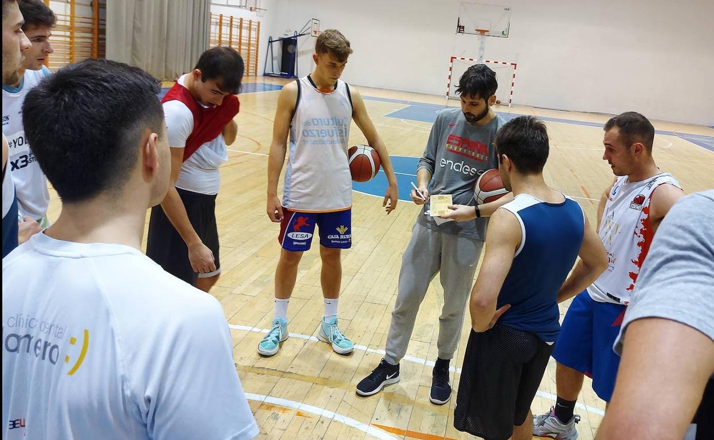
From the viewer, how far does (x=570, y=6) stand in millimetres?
21812

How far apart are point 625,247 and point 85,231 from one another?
251 cm

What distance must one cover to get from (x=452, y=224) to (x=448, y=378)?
934 millimetres

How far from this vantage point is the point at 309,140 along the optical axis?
350 centimetres

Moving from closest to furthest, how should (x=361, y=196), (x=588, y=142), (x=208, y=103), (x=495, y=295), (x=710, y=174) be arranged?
(x=495, y=295), (x=208, y=103), (x=361, y=196), (x=710, y=174), (x=588, y=142)

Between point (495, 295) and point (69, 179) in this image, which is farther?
point (495, 295)

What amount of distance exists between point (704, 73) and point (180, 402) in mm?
25528

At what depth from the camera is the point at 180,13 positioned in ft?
56.7

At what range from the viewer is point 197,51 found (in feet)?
61.2

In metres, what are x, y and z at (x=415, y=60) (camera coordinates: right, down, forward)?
(2.45, -6.73, 23.88)

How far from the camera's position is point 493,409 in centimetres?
239

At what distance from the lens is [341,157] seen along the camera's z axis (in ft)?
11.9

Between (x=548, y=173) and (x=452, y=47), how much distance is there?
1445cm

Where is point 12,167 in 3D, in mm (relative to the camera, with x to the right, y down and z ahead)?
(-1439, -218, 2357)

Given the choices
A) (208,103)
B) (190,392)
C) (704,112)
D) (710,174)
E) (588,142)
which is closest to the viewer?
(190,392)

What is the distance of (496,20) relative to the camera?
22.2m

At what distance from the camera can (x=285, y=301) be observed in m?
3.71

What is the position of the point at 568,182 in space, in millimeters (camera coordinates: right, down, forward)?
(3682, -651, 9812)

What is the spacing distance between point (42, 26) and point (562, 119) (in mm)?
19803

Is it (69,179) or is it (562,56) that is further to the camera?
(562,56)

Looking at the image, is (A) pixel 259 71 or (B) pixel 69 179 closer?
(B) pixel 69 179

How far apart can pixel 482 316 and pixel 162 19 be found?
16.8 meters

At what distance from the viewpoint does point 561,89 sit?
22969 millimetres
